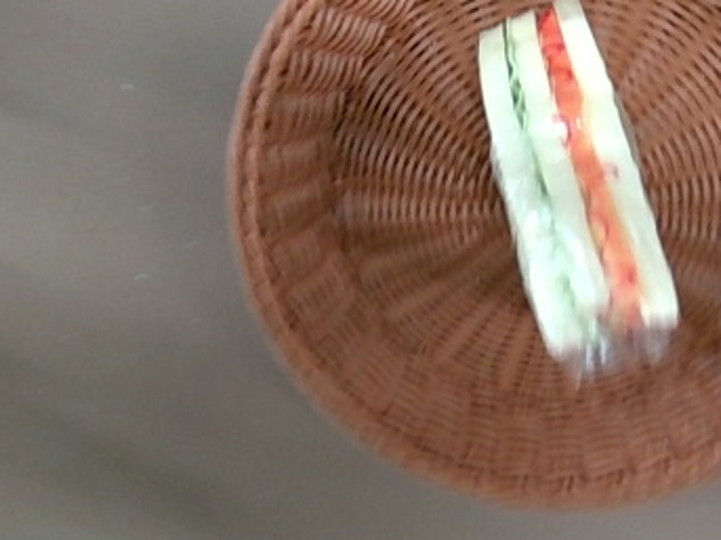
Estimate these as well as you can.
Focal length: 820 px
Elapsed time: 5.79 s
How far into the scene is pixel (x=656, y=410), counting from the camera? approx. 15.4 in
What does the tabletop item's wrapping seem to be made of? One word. Plastic
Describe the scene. A wrapped sandwich with green and red fillings lies in a round, reddish-brown woven basket. The basket rests on a plain grey-brown surface, and the image is slightly blurred.
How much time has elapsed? The elapsed time is 5.79 s.
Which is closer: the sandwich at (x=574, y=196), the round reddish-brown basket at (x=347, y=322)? the sandwich
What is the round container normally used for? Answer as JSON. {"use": "holding or serving items"}
